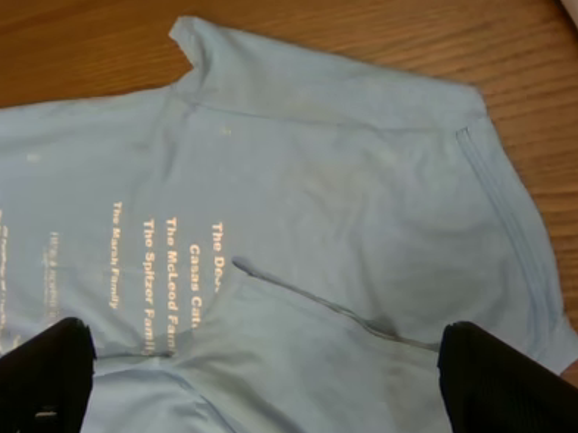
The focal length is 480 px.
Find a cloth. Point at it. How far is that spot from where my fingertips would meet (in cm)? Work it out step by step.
Where the fingertips would meet: pixel (263, 346), depth: about 9.5 cm
Cloth: pixel (2, 219), depth: about 42.7 cm
Ahead = object depth - fingertip depth = 42.7 - 9.5 = 33.2 cm
Right of the fingertips: about -23.6 cm
Down from the fingertips: about 0.9 cm
Straight-line distance = sqrt(ahead^2 + right^2 + down^2) = sqrt(33.2^2 + (-23.6)^2 + 0.9^2) = 40.7 cm
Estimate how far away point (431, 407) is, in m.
0.32
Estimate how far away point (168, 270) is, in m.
0.38
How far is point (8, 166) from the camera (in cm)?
43.0
